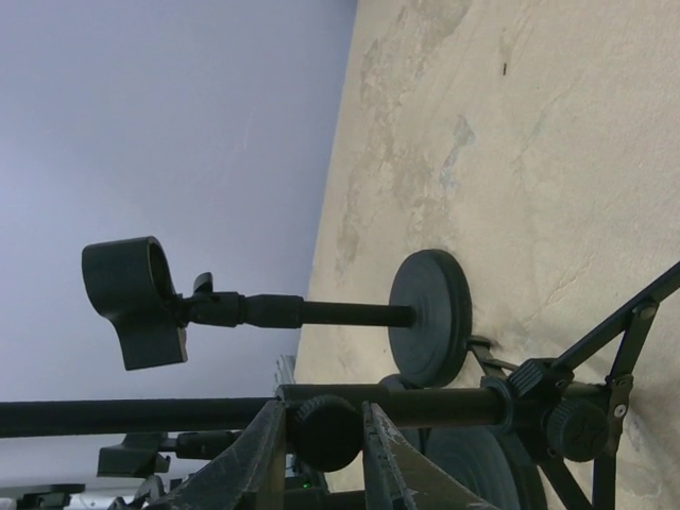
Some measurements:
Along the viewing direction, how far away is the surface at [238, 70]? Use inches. It's about 27.0 inches away.
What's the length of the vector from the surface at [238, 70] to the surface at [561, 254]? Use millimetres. About 584 millimetres.
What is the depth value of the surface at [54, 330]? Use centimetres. 79.3 centimetres.
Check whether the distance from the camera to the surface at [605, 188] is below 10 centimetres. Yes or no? no
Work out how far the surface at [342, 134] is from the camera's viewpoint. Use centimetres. Roughly 59.3 centimetres.
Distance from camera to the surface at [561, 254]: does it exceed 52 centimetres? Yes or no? no
